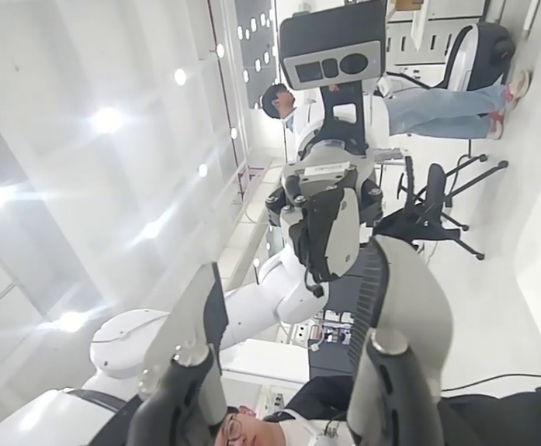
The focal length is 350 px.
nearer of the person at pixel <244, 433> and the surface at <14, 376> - The person at pixel <244, 433>.
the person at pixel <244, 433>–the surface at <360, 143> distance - 2.7 feet.
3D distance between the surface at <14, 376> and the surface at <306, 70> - 12.7 feet.
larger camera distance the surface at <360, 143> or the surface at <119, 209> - The surface at <119, 209>.
